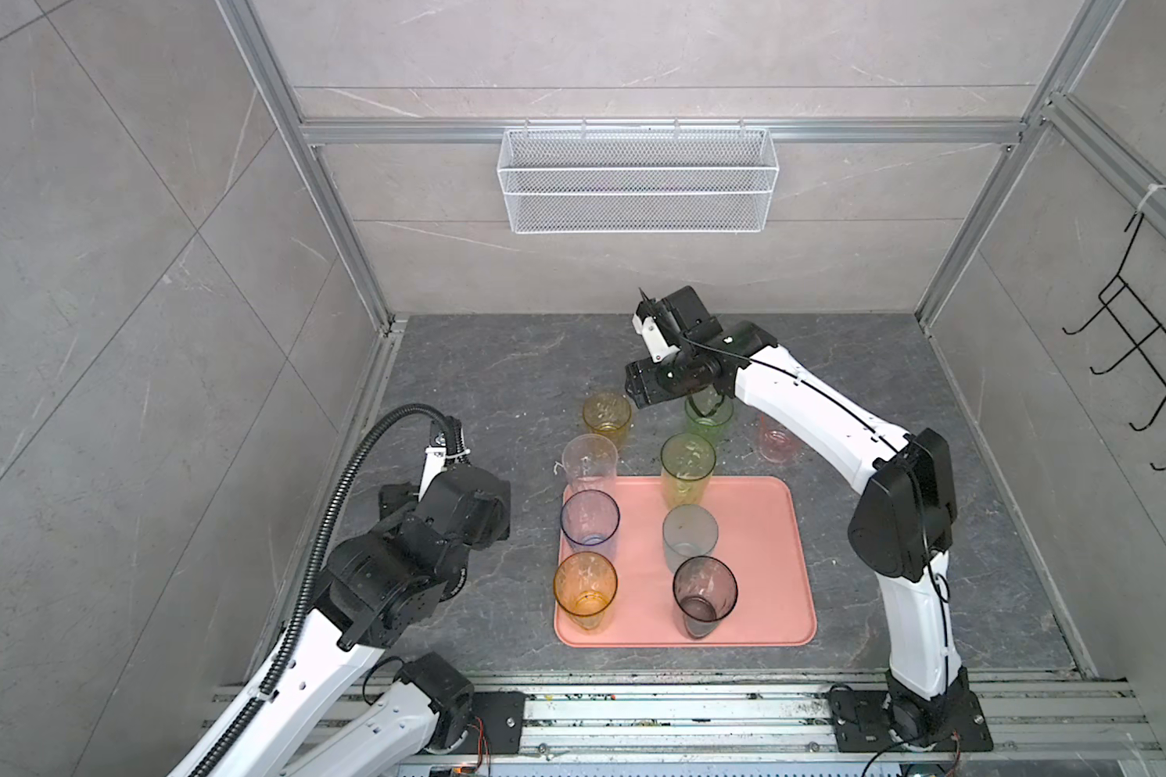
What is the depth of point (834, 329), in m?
1.22
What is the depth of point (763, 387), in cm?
61.3
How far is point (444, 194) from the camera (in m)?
1.04
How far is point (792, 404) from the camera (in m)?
0.59
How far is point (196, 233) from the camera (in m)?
0.74
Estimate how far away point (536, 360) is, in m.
1.16
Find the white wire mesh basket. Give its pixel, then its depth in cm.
(554, 189), 90.4 cm
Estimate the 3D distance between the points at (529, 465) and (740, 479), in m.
0.37
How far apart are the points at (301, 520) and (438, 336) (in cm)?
43.0
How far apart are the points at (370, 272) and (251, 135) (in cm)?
35.1
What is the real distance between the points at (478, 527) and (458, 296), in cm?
80.2
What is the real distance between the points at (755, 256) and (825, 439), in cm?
66.6
